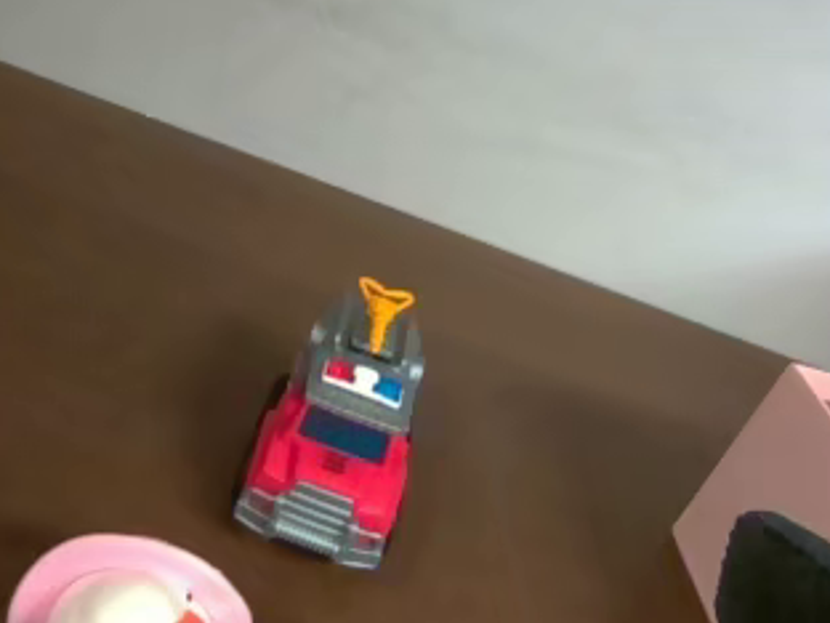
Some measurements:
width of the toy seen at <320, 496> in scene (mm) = 54
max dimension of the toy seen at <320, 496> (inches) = 4
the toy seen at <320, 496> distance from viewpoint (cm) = 31
